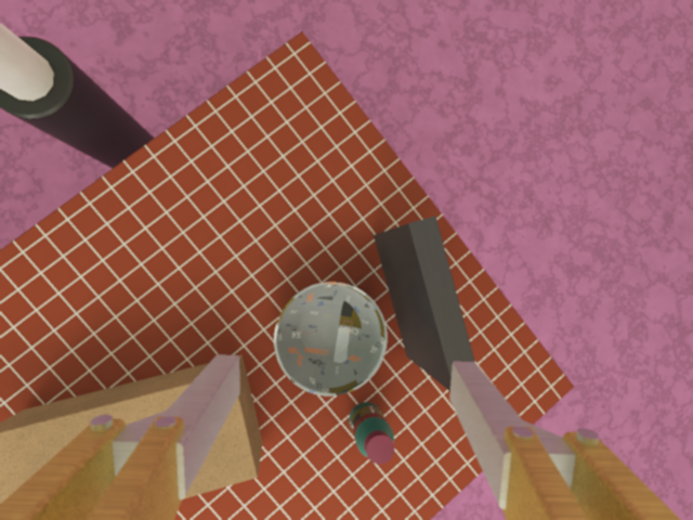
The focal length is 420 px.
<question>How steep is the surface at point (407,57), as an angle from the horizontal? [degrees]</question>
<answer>0°</answer>
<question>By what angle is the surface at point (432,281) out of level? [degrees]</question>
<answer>0°</answer>
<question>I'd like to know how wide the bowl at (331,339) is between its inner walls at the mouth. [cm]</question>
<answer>11.8 centimeters</answer>
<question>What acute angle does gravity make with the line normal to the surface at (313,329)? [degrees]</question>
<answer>0°</answer>
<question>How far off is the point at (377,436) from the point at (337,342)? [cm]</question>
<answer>12.2 centimeters</answer>
